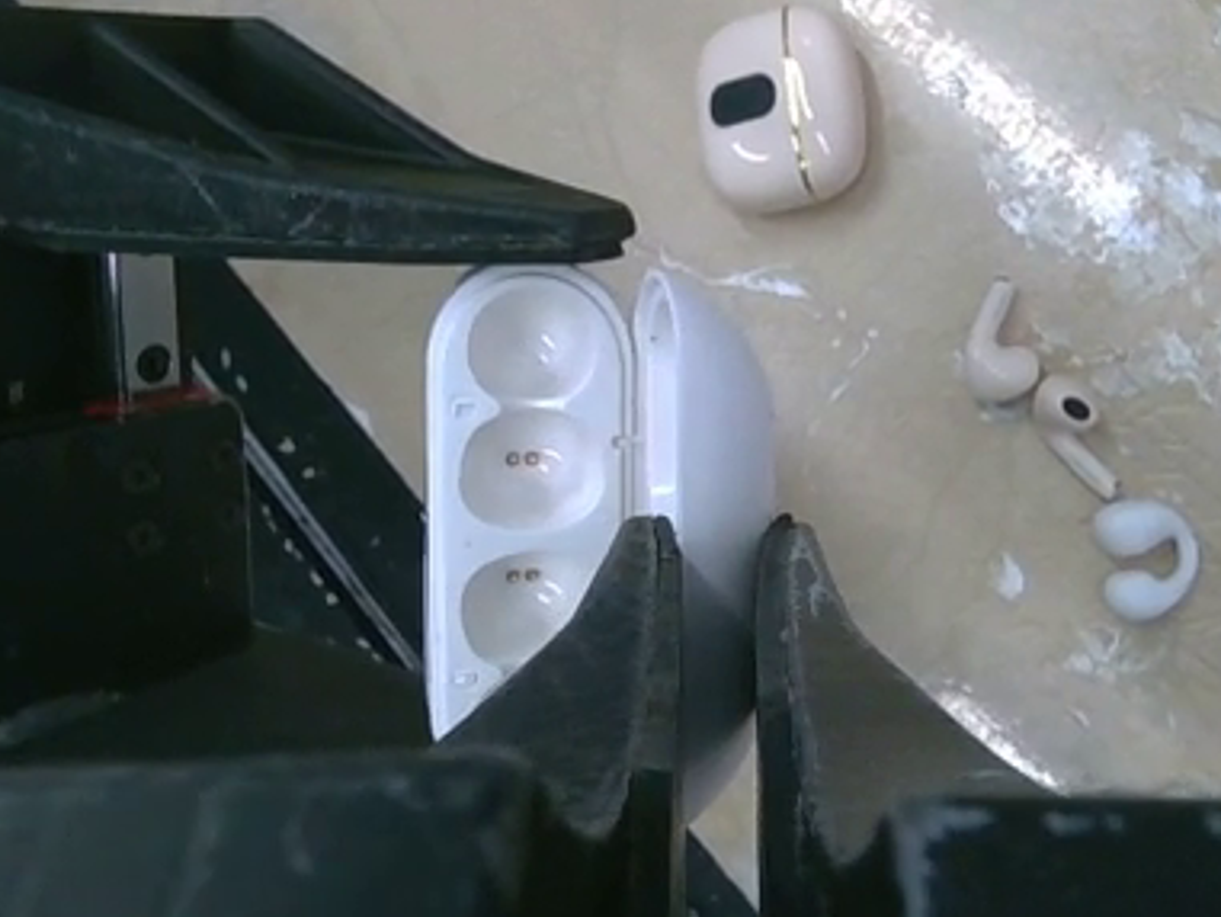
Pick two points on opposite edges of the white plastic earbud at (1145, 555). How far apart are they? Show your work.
True span ≈ 2.7 cm
Edge pixels: (1145, 501), (1145, 620)
Apparent span = 620 - 501 = 119 px
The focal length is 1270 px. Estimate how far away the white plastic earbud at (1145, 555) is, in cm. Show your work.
Distance from the camera = focal length * true span / apparent span = 1270 * 2.7 / 119 = 28.8 cm
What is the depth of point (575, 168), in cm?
37.2
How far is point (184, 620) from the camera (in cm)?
20.0
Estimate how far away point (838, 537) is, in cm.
32.8
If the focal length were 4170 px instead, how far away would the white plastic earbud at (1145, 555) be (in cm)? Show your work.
Distance from the camera = focal length * true span / apparent span = 4170 * 2.7 / 119 = 94.6 cm
